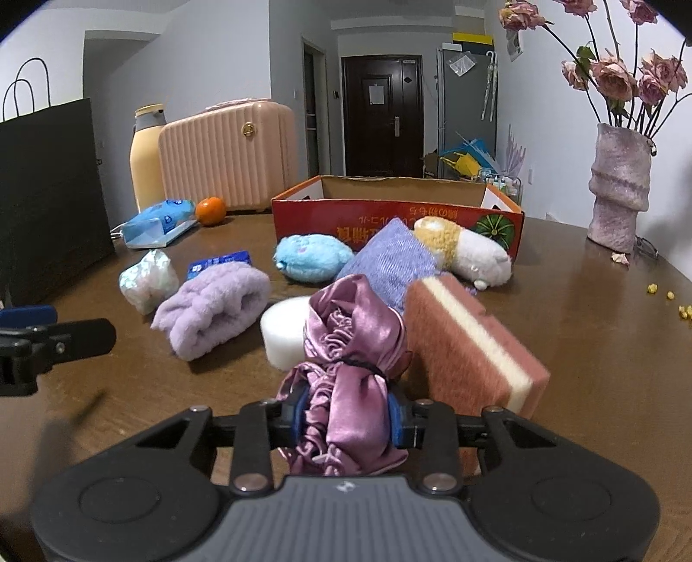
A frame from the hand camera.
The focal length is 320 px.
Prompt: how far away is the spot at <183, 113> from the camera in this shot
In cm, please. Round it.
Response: 254 centimetres

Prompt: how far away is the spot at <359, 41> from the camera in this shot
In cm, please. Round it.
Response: 349 centimetres

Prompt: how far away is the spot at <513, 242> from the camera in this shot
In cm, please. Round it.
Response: 37 centimetres

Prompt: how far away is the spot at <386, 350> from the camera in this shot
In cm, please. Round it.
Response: 13 centimetres

